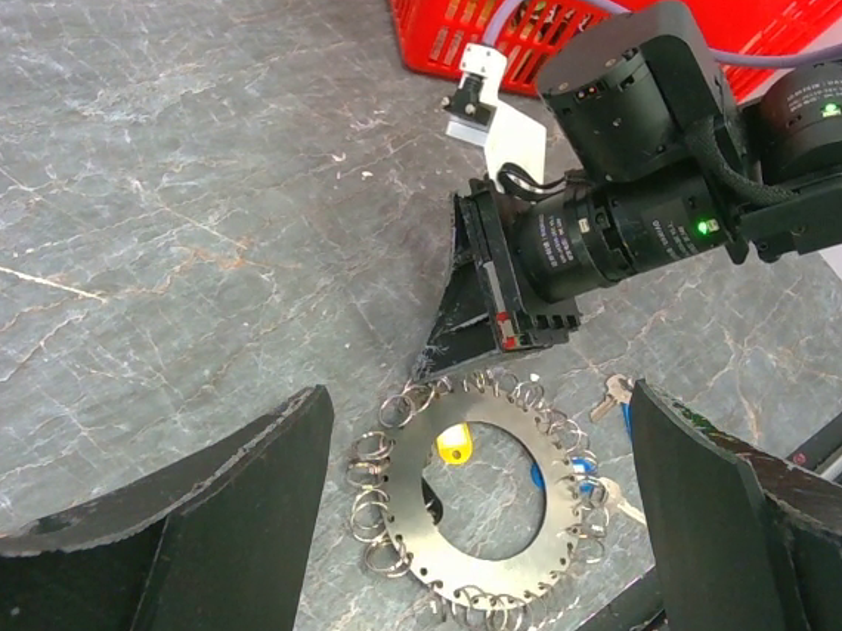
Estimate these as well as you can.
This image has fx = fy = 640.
Operator: Is the right half of the image free of the key at (x=615, y=386)?
Robot: no
Operator: To line the yellow tag at (x=454, y=442) up horizontally with the key at (x=615, y=386) in the image, which way should it slide, left or right?
Robot: right
